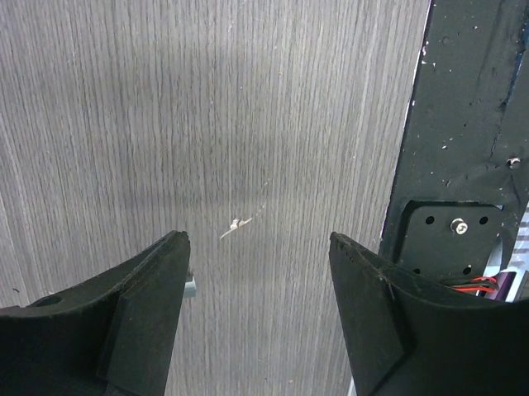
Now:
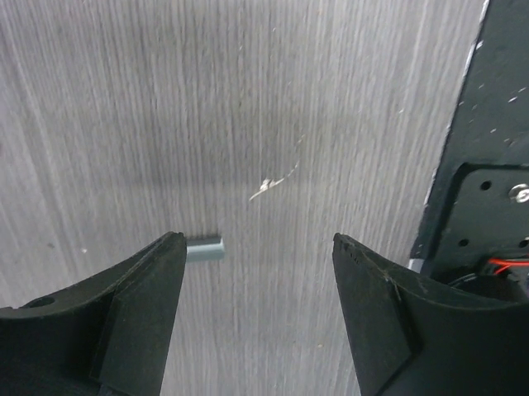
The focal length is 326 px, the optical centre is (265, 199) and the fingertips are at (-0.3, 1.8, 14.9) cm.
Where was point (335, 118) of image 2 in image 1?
[297, 163]
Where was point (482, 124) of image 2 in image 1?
[422, 168]
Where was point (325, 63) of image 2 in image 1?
[286, 116]
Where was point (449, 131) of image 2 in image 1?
[395, 174]
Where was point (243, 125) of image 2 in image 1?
[214, 170]
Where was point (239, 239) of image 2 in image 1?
[210, 277]
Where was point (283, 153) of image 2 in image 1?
[251, 194]
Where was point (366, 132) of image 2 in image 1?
[325, 175]
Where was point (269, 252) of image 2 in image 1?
[240, 288]
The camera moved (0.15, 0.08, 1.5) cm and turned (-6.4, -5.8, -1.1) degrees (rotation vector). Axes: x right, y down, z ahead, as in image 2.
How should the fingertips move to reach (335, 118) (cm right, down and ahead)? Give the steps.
In image 1: (297, 163)
Lens distortion: small
With the camera's turn undone = (297, 163) rotated by (6.4, 5.8, 1.1) degrees = (333, 126)
Parallax in y = 126 - 118 = 8 px, too small to triangulate
Estimated depth ≈ 17.5 cm
Right of the camera = (x - centre x) × depth / focal length = (335 - 265) × 17.5 / 326 = 3.8 cm
Down from the camera = (y - centre y) × depth / focal length = (118 - 199) × 17.5 / 326 = -4.3 cm
From the fingertips = (right, down, depth) - fingertips = (3.8, -4.3, 17.5) - (-0.3, 1.8, 14.9) = (4.1, -6.1, 2.6) cm
Between the fingers? no
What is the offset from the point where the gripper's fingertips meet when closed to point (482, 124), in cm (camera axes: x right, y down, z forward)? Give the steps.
In image 1: (422, 168)
Lens distortion: small, but the parallax is too slight for a reliable depth
Estimated depth ≈ 18.0 cm
Right of the camera ≈ 12.2 cm
Down from the camera ≈ -4.2 cm
From the fingertips = (right, down, depth) - fingertips = (12.2, -4.2, 18.0) - (-0.3, 1.8, 14.9) = (12.5, -6.0, 3.1) cm
Between the fingers? no
